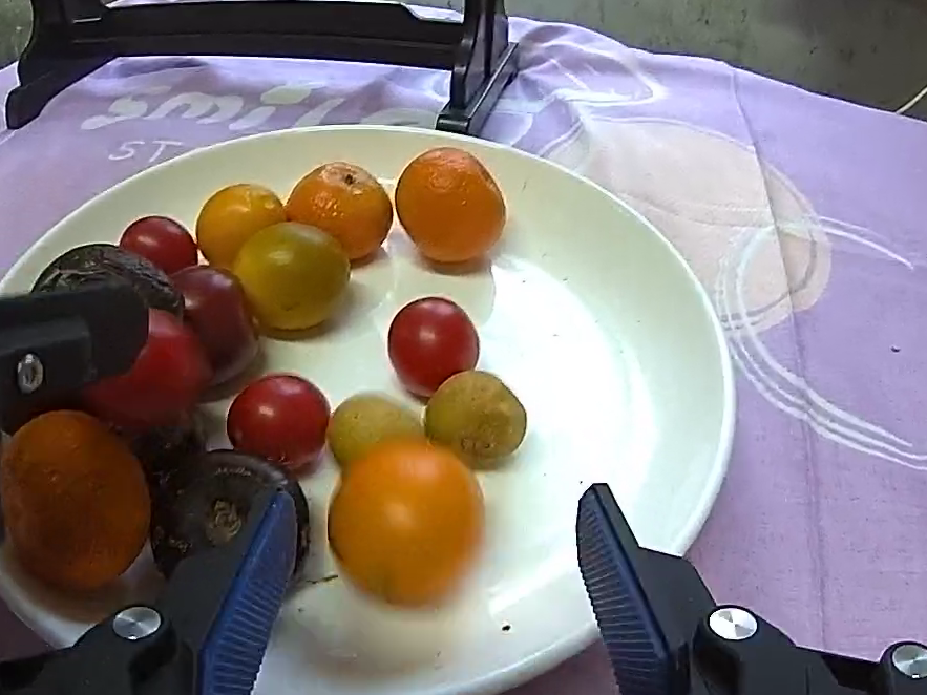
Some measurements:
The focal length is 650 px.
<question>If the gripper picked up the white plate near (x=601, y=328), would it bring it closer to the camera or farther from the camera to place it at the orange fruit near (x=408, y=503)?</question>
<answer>Closer</answer>
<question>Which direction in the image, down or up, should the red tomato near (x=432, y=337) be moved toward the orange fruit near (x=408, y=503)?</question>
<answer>Down</answer>
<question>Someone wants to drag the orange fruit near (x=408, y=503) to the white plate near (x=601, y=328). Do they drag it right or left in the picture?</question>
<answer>Right</answer>
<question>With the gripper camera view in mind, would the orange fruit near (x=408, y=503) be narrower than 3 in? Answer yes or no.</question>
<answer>Yes</answer>
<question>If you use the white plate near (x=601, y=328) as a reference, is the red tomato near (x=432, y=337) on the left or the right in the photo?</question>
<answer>Left</answer>
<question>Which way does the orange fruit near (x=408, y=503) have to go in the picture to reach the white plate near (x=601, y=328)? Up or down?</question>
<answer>Up</answer>
